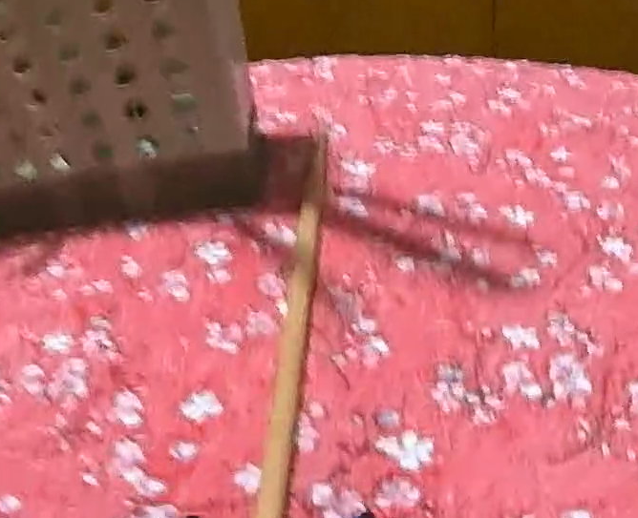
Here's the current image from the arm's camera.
The distance between the lens and the perforated beige utensil holder at (63, 55) is 186 mm.
Taking depth into account, the perforated beige utensil holder at (63, 55) and the spot at pixel (224, 143) are 68 mm apart.
Seen from the camera, of the spot at pixel (59, 282) and the spot at pixel (78, 463) the further one is the spot at pixel (59, 282).
Of the pair the spot at pixel (224, 143) and the spot at pixel (624, 512), the one farther out is the spot at pixel (224, 143).
The range from the camera to the spot at pixel (229, 153) is 217 mm.
The range offset of the spot at pixel (364, 283) beyond the spot at pixel (34, 481) is 50 mm.
The 3D distance between the spot at pixel (59, 282) and the spot at pixel (229, 153) comes to 79 mm.
A straight line from the spot at pixel (78, 463) to the spot at pixel (34, 481) would be 14 mm long.
